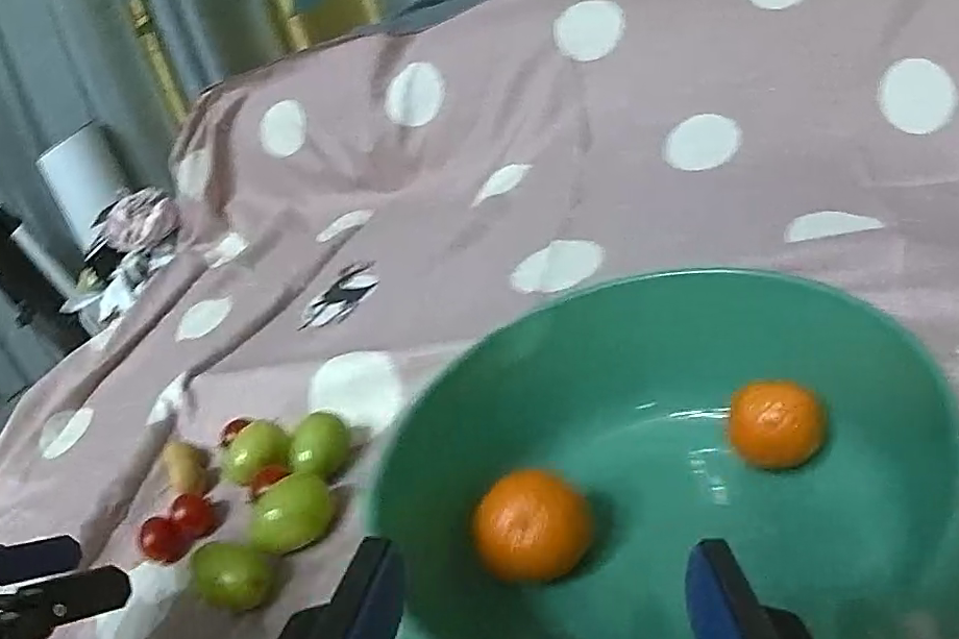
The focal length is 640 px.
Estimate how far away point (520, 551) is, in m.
0.243
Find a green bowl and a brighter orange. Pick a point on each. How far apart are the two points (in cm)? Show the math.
Green bowl: pixel (613, 385), depth: about 30.5 cm
Brighter orange: pixel (533, 526), depth: about 24.3 cm
Offset across the image: about 6.6 cm
Depth offset = 30.5 - 24.3 = 6.2 cm
Straight-line distance = sqrt(offset across the image^2 + depth offset^2) = sqrt(6.6^2 + 6.2^2) = 9.1 cm
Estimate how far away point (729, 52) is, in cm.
52.9
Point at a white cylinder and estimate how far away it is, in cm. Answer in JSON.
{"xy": [80, 169], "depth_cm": 102.5}
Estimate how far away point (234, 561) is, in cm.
28.2
